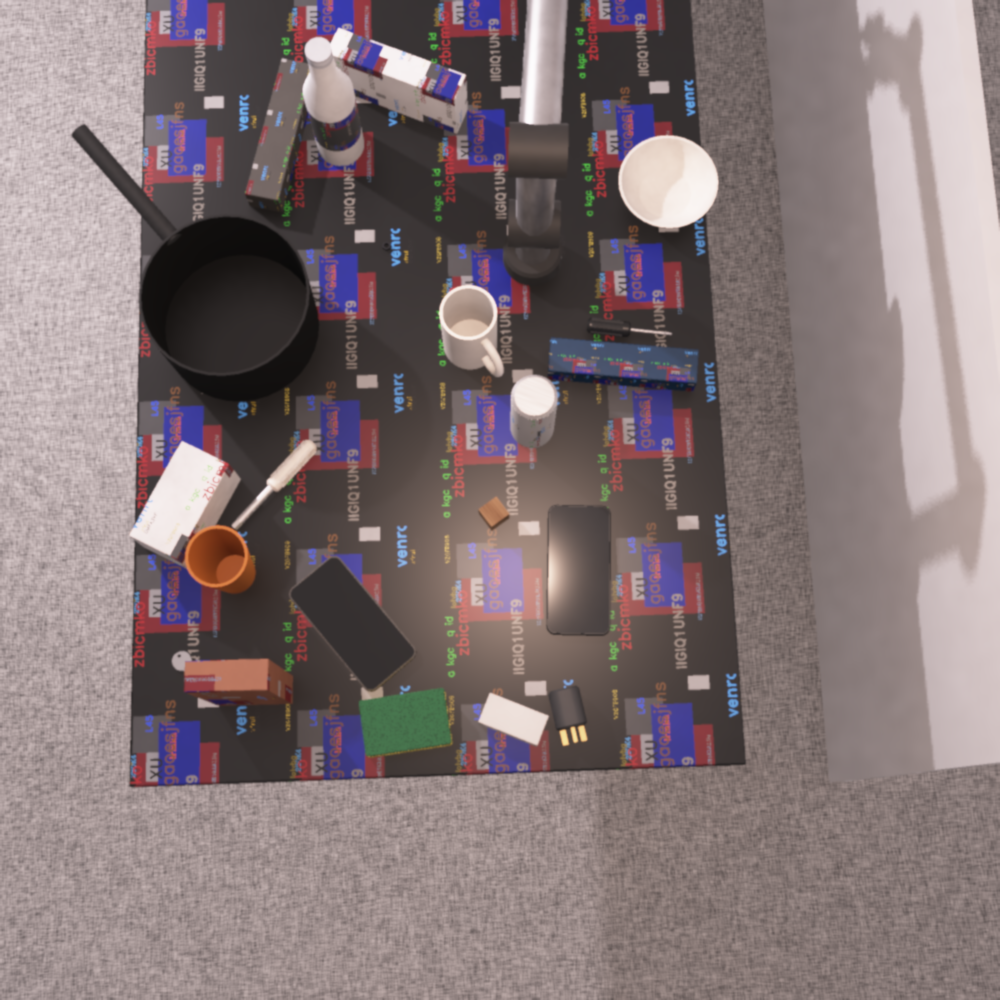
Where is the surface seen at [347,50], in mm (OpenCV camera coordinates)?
(-188, -556, 1765)

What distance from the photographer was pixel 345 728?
167.2cm

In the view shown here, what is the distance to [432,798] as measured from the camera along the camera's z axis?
242.0 cm

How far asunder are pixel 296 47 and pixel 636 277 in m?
0.542

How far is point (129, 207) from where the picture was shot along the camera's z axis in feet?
8.721

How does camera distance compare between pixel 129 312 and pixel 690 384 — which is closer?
pixel 690 384

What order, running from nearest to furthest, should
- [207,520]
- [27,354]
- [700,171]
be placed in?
[207,520]
[700,171]
[27,354]

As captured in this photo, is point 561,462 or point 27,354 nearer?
point 561,462

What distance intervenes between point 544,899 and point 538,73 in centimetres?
142.6

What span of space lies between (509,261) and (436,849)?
43.16 inches

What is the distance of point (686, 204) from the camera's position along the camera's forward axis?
5.941ft

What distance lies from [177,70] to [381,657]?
2.673 ft

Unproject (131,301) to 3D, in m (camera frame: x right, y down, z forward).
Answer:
(-0.676, -0.364, 2.618)

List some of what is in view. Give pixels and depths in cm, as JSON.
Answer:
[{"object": "pot", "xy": [220, 295], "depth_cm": 178.6}, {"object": "bottle", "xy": [331, 106], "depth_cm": 168.5}]

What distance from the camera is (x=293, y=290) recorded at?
1787 mm

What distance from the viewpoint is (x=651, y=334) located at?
177.7cm

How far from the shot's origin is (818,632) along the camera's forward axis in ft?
8.097

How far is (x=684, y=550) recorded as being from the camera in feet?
5.634
